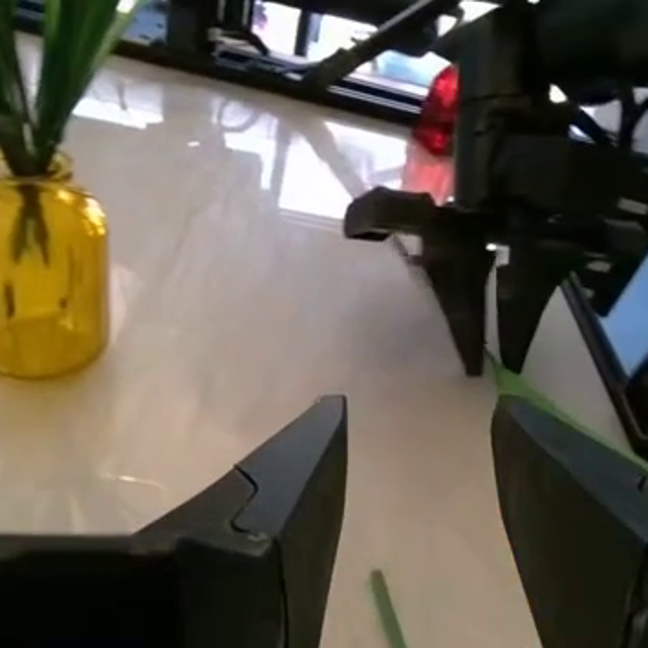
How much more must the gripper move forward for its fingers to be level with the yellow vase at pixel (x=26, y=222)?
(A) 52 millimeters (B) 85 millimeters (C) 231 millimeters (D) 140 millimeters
(D) 140 millimeters
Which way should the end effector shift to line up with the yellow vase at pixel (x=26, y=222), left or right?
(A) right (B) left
(B) left
